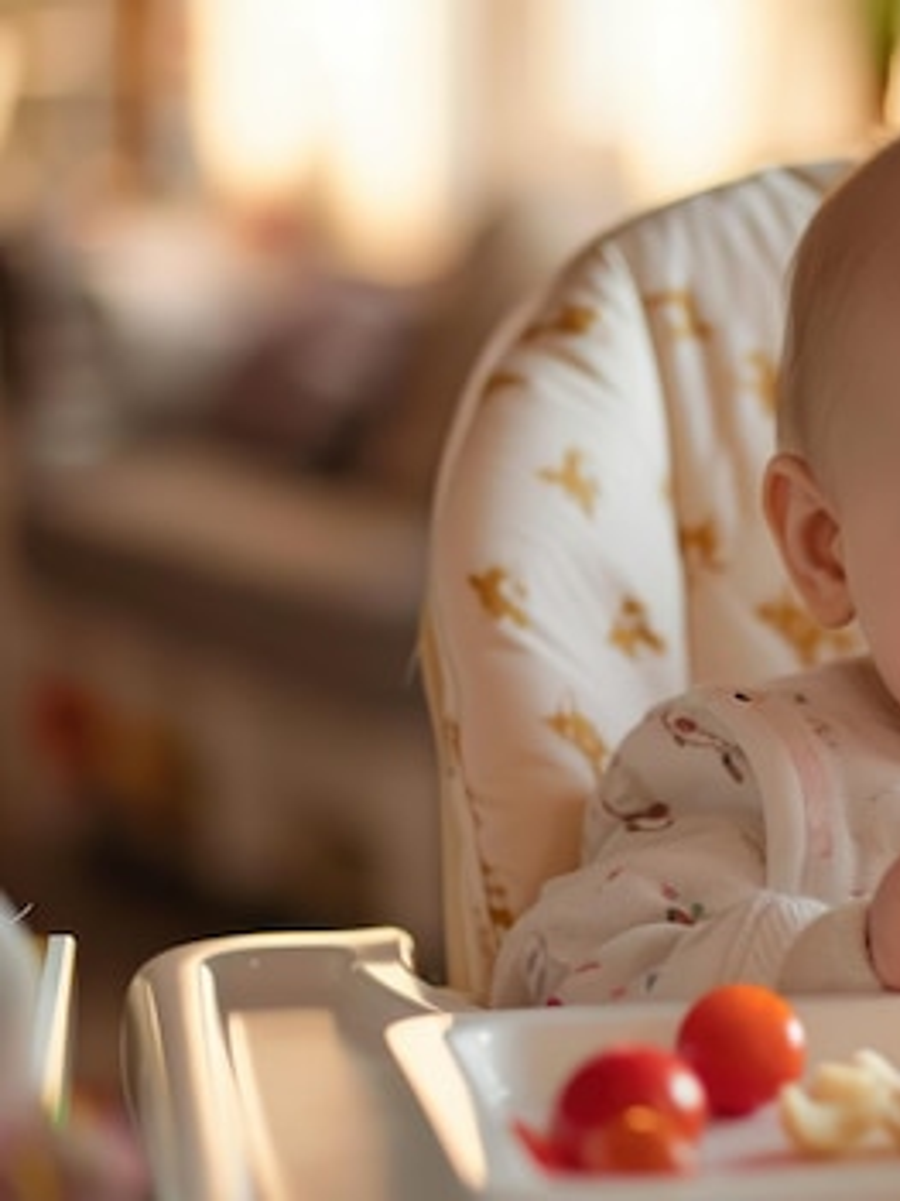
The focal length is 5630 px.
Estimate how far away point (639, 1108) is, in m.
1.060
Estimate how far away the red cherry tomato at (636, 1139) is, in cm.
104.4
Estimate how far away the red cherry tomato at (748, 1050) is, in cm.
109.4
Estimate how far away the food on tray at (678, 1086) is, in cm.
106.5
